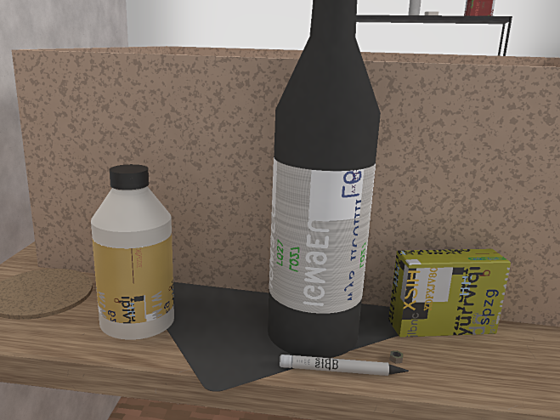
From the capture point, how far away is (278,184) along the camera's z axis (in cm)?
37.3

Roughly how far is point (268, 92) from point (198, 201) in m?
0.12

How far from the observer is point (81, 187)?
49.0cm

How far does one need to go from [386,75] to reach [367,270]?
0.17 m

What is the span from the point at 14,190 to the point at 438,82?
2.692ft

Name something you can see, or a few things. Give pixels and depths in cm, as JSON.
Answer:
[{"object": "coaster", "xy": [38, 293], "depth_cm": 46.5}, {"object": "pen", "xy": [339, 365], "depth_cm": 37.7}, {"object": "bottle", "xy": [132, 258], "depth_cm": 38.6}, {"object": "box", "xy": [448, 292], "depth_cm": 42.2}]

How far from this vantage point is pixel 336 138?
34.1 cm

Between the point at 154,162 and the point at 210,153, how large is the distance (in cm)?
5.6

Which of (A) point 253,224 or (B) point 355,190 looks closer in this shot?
(B) point 355,190

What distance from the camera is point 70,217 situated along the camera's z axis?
19.78 inches

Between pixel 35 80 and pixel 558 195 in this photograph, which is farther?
pixel 35 80

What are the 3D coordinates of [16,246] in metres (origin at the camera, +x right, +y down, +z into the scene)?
(-0.508, 0.071, 0.956)

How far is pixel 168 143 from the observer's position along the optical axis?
0.46 metres

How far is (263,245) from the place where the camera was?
480mm

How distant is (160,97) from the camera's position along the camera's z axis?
0.45 m

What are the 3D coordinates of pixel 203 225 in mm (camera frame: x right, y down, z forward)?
(-73, 15, 483)

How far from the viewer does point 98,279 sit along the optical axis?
0.40 m

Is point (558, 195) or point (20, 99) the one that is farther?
point (20, 99)
